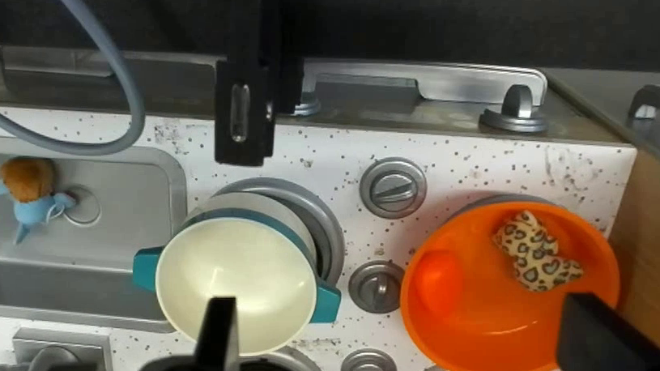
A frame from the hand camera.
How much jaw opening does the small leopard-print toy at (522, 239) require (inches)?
1.6 inches
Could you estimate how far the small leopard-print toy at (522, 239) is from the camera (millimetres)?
449 millimetres
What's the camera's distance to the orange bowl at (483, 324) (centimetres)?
51.7 centimetres
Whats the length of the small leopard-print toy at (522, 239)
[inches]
2.5 inches
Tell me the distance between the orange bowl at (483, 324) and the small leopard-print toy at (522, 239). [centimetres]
10.0 centimetres
